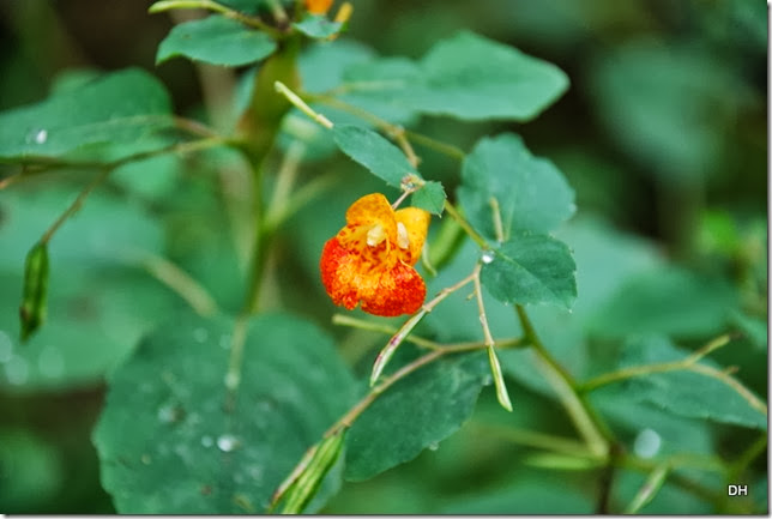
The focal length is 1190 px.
The camera is separated from the green seed pod at pixel (34, 290) by 9.3 inches.
The 3D distance between the spot at (385, 240) and the green seed pod at pixel (34, 290) comes to 3.1 inches.
Of the pair the flower petal at pixel (369, 283) and the spot at (31, 211), the one farther out is the spot at (31, 211).
